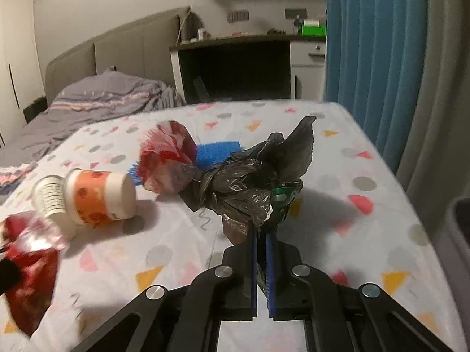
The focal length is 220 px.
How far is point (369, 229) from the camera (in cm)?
21.0
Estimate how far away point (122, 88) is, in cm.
132.4
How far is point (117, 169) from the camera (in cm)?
32.7
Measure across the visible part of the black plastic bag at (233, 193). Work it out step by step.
Physical span ≈ 10.1 cm
Edge pixels: (192, 210), (310, 162)
Apparent span = √((310 − 192)² + (210 − 162)²) = 127 px
